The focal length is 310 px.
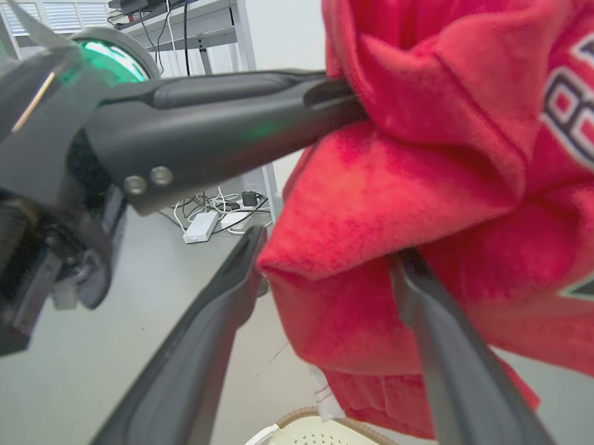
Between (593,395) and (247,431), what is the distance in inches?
25.22

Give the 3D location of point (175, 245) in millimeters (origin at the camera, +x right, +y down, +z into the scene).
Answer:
(-474, 91, 1233)

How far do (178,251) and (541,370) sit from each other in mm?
1153

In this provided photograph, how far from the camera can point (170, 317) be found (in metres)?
0.873

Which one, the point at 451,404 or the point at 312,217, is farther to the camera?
the point at 312,217

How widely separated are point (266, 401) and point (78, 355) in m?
0.541

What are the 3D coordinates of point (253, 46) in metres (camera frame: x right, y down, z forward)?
(-0.103, -0.420, 0.721)

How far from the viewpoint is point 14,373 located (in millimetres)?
796

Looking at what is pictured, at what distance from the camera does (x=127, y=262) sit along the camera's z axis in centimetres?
118.6

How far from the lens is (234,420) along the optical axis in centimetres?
58.2

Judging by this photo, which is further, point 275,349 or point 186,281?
point 186,281

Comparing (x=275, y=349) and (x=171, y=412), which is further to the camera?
(x=275, y=349)

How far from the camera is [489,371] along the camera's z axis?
0.057 meters

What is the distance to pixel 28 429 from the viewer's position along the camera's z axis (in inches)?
25.43

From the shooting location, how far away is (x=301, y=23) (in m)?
0.622

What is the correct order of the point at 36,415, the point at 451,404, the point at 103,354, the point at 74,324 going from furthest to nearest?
the point at 74,324, the point at 103,354, the point at 36,415, the point at 451,404

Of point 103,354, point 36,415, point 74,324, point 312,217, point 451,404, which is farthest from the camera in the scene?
point 74,324

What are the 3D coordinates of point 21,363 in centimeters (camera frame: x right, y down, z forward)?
(-71.8, 36.8, 82.4)

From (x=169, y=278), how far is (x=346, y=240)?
1.070 meters

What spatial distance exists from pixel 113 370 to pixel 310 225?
87.2cm

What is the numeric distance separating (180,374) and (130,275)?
118.4cm

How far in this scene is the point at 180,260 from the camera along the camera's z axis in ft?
3.688

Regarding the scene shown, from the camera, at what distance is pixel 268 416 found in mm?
575
